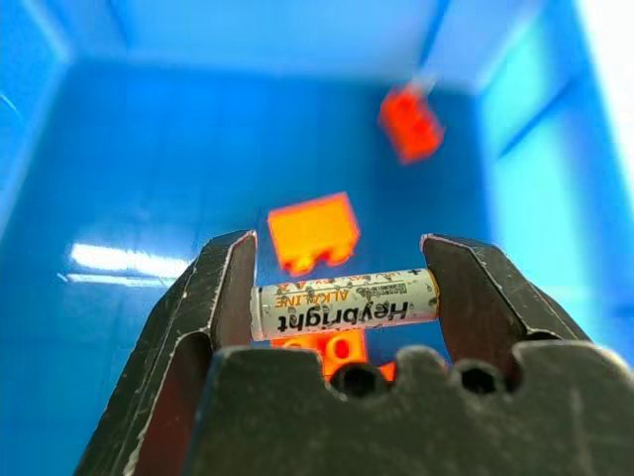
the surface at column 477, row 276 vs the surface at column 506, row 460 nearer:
surface at column 506, row 460
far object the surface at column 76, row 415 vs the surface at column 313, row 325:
surface at column 76, row 415
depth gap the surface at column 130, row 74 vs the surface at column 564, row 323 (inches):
6
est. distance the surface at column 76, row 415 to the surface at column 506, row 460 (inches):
6
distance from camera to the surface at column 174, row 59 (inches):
8
